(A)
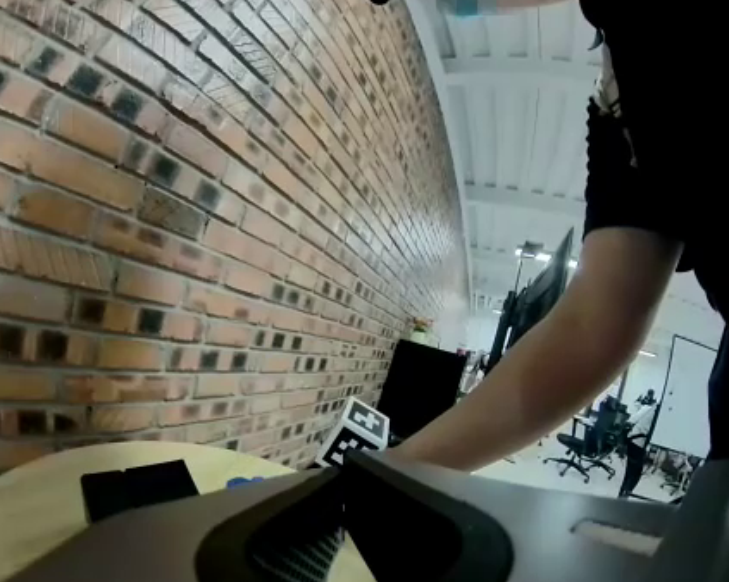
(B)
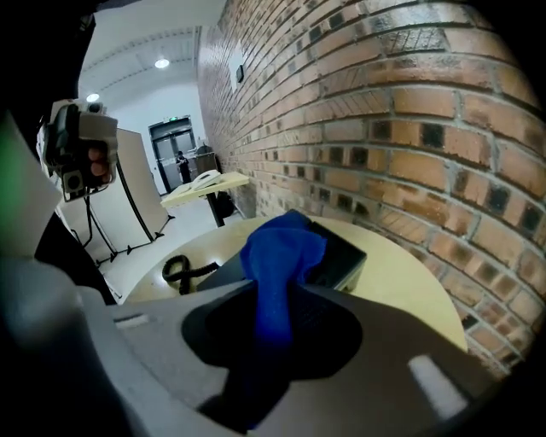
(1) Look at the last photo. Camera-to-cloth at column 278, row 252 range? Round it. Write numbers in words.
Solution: Eleven centimetres.
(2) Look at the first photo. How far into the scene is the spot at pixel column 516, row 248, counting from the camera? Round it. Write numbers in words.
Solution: Four hundred seven centimetres.
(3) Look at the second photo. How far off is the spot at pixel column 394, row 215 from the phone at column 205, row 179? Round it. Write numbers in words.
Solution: Ninety-seven centimetres.
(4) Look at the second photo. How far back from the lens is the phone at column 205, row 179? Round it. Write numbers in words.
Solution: Eighty centimetres.
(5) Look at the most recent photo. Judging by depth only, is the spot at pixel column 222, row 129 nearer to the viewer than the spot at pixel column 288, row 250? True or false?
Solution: False.
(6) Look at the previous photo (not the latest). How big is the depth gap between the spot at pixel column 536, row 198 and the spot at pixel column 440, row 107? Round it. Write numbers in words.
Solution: One hundred twenty-seven centimetres.
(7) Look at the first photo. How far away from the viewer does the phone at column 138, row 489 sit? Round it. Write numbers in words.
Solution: Sixteen centimetres.
